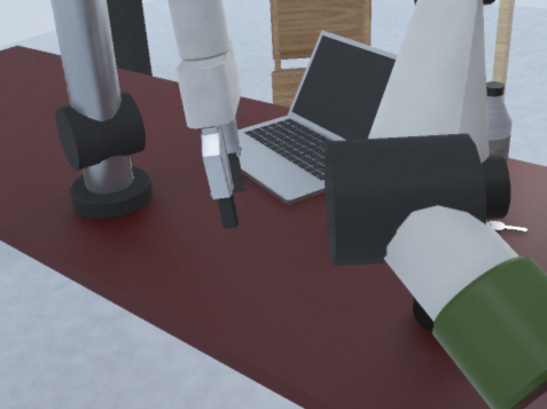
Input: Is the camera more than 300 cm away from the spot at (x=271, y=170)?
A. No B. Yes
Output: A. No
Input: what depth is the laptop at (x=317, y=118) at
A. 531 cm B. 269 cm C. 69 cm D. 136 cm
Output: D. 136 cm
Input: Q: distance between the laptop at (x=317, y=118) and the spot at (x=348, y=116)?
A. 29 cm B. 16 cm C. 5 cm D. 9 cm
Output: D. 9 cm
